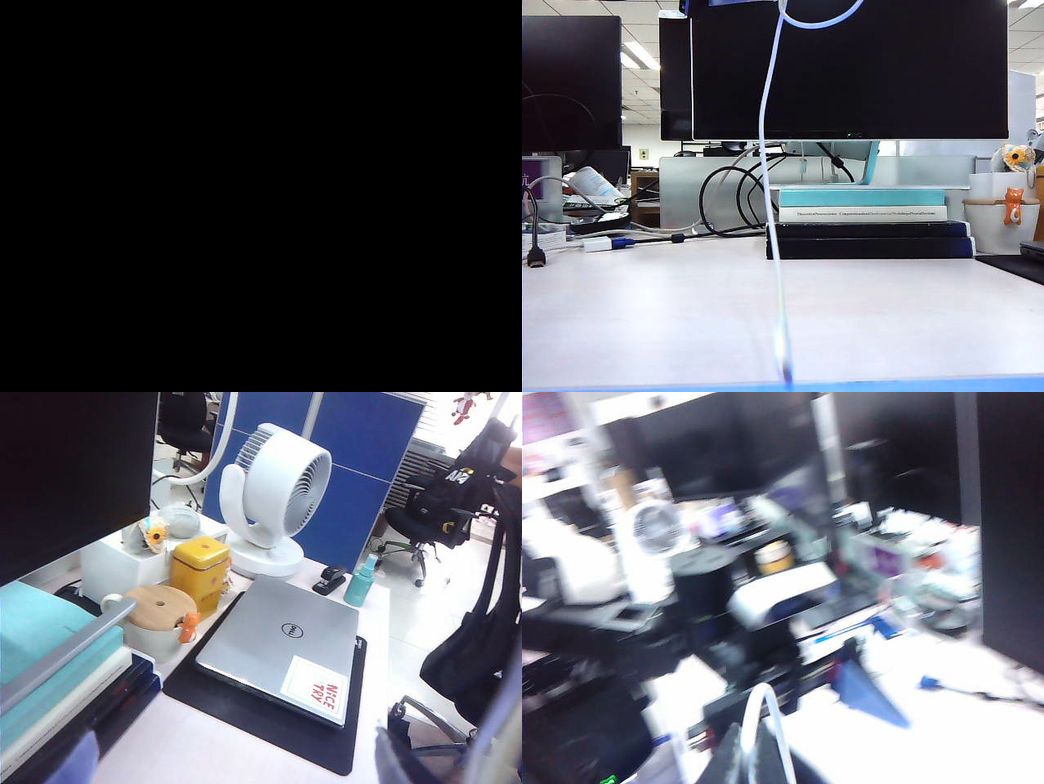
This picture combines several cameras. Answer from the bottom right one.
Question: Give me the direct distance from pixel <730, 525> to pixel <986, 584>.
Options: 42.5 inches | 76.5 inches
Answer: 42.5 inches

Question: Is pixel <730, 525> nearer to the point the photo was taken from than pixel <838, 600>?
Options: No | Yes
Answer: No

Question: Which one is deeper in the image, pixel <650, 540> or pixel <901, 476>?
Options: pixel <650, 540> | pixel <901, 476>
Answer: pixel <650, 540>

